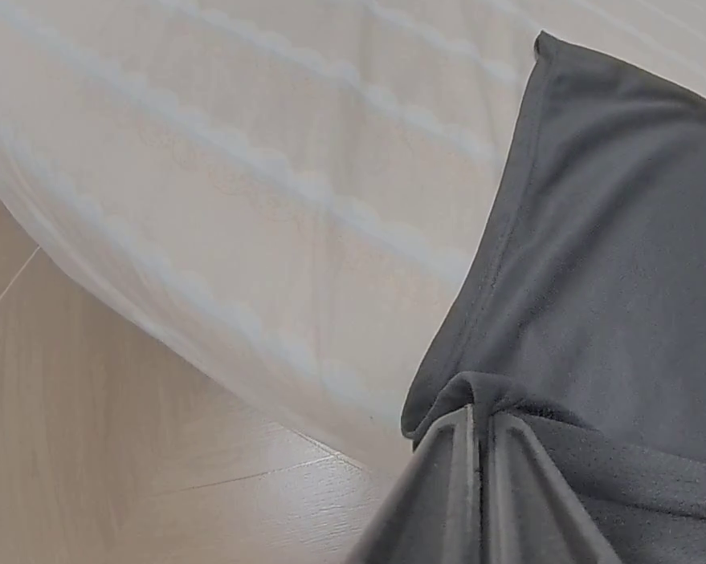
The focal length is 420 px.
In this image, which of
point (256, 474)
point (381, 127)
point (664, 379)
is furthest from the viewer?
point (256, 474)

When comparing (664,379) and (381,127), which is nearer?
(664,379)

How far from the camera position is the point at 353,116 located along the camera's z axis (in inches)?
9.38

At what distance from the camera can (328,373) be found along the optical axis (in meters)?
0.20

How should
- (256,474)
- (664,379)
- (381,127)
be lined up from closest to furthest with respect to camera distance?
(664,379) → (381,127) → (256,474)

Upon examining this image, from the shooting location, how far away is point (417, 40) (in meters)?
0.26

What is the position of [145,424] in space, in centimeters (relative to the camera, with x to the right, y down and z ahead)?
(-30.0, 20.4, 59.3)

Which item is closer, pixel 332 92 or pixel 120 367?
pixel 332 92

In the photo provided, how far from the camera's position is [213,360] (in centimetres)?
26.5

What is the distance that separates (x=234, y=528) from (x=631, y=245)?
0.59 metres

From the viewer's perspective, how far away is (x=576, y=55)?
0.26 meters

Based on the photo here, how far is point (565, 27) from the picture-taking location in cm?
27.8

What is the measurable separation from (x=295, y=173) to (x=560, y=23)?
0.26 metres

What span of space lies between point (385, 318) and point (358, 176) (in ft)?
0.26

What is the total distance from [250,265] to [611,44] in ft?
1.10

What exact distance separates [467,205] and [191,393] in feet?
1.73

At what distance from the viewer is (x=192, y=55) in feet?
0.84

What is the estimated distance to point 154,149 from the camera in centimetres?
23.3

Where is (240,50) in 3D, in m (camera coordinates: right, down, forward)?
(-0.082, -0.147, 0.256)

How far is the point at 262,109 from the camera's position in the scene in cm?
23.9

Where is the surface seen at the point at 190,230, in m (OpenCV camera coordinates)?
(-0.085, -0.025, 0.221)

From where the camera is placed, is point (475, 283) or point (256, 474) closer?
point (475, 283)

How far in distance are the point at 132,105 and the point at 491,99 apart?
231 millimetres
